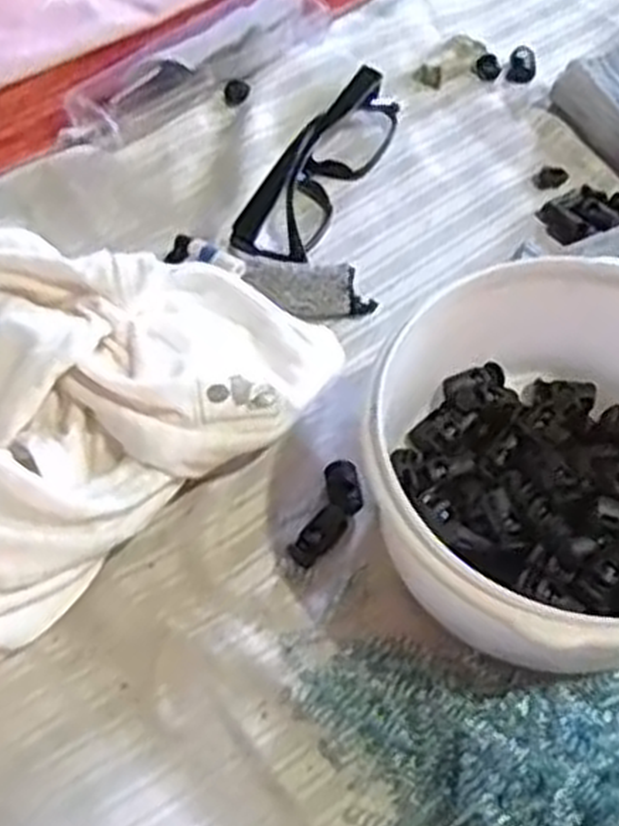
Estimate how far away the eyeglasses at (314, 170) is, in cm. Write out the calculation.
Edges: (378, 70), (245, 255)
Real size ≈ 11.7 cm
Size in the image = √((378 − 245)² + (255 − 70)²) = 228 px
Focal length ≈ 980 px
Depth = focal length × real size / size in the image = 980 × 11.7 / 228 = 50.3 cm
